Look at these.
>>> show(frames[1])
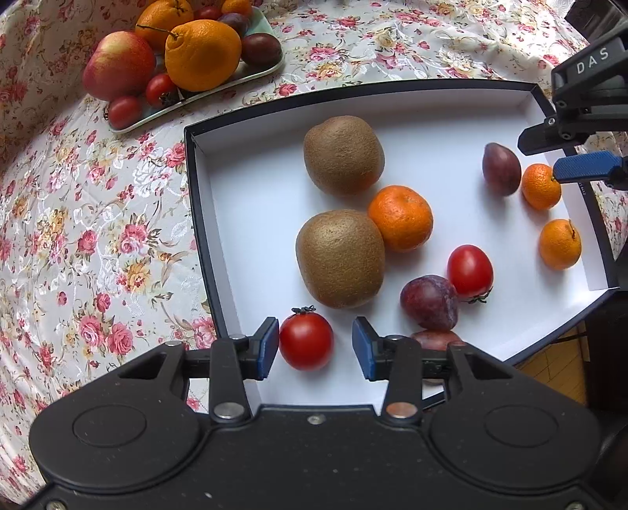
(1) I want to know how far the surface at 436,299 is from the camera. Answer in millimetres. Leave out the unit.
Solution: 160
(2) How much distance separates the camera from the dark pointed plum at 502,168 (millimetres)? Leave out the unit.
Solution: 175
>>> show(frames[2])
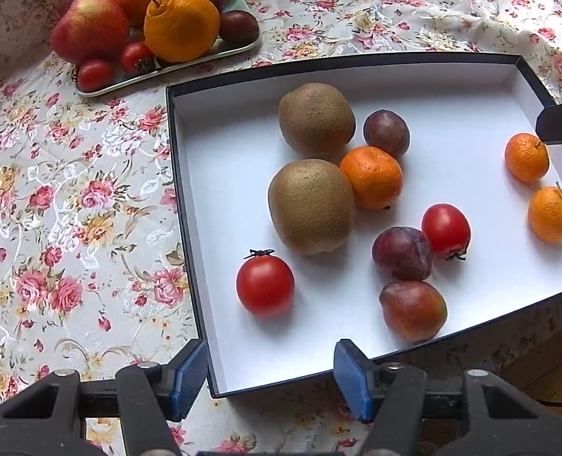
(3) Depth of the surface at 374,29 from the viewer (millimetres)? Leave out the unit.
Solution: 347
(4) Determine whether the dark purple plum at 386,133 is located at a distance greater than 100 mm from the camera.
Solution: Yes.
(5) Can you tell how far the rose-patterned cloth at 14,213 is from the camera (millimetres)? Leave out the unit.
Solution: 258
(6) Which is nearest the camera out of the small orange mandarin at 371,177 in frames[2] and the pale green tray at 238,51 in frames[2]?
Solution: small orange mandarin
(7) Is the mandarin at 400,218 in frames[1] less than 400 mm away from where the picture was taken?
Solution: Yes.
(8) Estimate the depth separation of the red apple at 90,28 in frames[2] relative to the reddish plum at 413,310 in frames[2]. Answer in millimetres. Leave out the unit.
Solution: 72
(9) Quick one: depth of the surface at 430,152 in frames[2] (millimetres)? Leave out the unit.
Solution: 278
